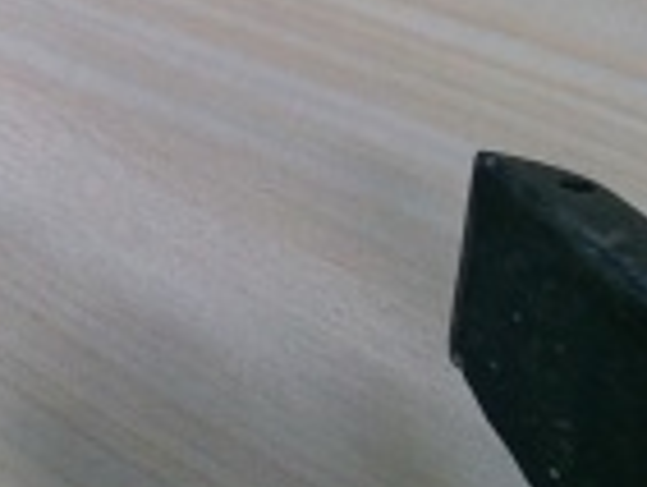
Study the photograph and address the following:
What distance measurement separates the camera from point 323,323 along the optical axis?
0.13 meters

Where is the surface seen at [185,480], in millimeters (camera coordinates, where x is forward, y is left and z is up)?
(119, 16, -28)

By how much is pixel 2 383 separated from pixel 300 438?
0.04 metres

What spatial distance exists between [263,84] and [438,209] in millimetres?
30

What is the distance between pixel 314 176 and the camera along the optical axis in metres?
0.14

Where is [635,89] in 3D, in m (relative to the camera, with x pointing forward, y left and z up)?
(0.150, -0.042, 0.022)

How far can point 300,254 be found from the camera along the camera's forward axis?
0.436ft

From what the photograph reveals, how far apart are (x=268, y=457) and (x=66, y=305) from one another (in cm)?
3.1

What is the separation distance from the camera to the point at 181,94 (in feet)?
0.47

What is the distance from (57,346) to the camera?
0.404 feet

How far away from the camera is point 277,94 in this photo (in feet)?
0.47

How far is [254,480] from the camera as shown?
4.72 inches

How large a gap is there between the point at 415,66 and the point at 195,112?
0.03m

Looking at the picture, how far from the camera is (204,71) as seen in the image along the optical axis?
0.14 meters

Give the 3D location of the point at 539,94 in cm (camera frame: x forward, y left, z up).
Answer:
(14.8, -2.9, 2.1)

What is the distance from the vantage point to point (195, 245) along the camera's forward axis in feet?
0.43
